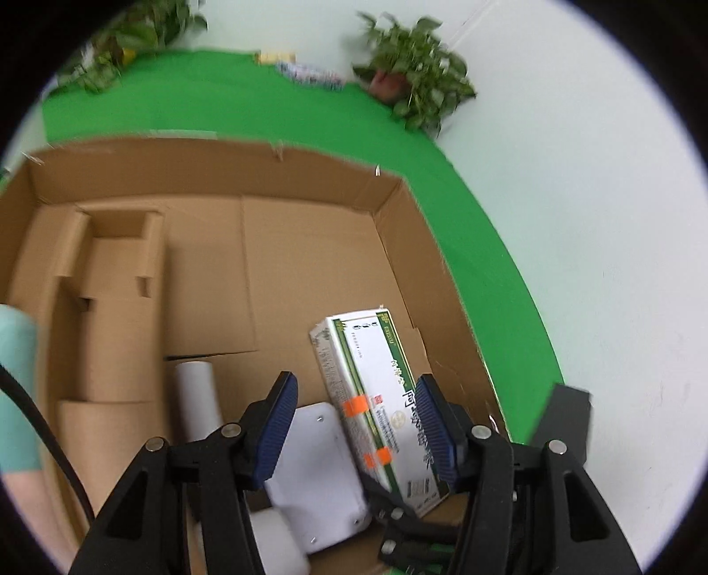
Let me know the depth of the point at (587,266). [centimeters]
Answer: Maybe 45.9cm.
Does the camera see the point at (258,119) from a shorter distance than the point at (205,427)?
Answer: no
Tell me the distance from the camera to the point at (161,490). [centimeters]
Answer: Close to 4.4cm.
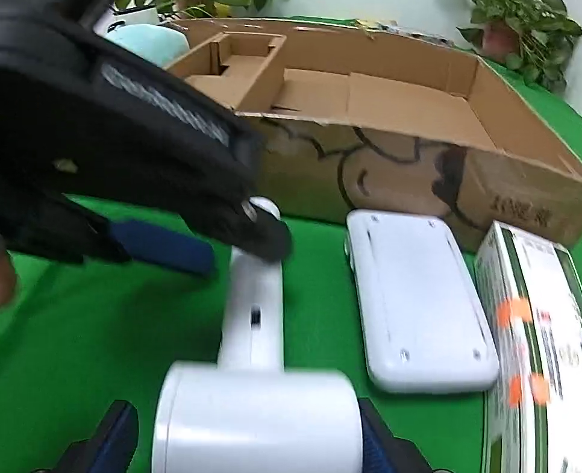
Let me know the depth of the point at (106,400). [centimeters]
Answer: Maybe 14.0cm.
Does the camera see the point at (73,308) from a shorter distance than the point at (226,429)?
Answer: no
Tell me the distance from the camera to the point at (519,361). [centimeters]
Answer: Close to 13.2cm.
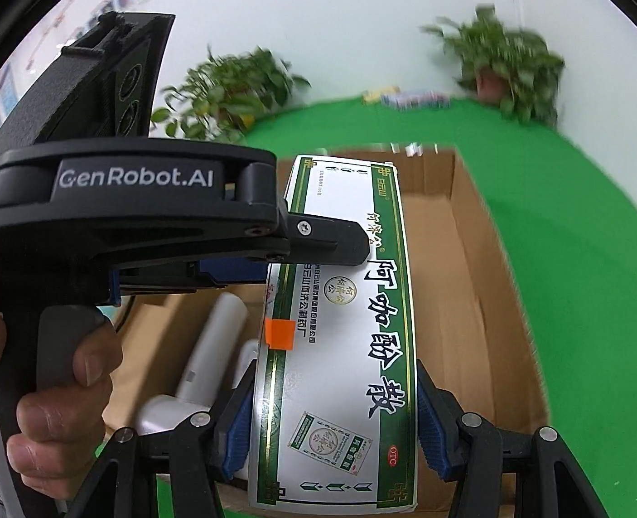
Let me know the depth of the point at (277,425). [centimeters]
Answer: Maybe 8.0cm.
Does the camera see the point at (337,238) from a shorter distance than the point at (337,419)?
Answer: no
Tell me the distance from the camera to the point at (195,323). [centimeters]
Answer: Close to 24.7cm.
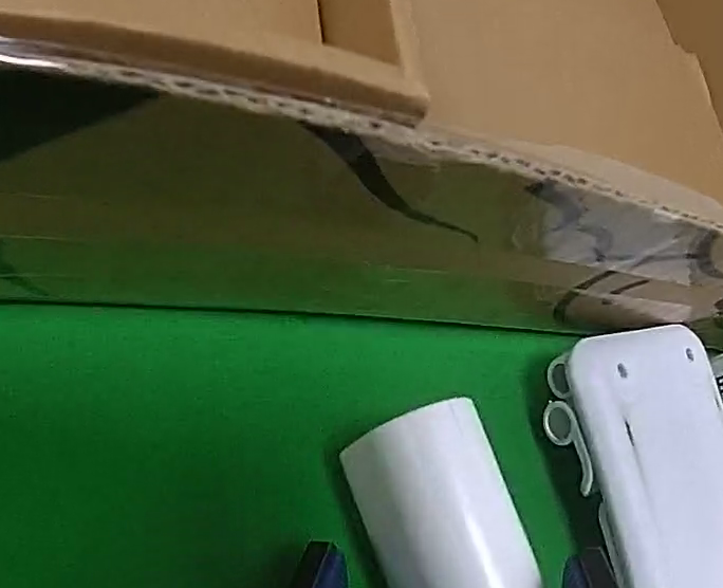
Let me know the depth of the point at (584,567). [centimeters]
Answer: Maybe 10.0cm.
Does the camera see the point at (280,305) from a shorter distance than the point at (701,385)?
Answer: yes
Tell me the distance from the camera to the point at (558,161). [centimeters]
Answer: Close to 10.2cm.
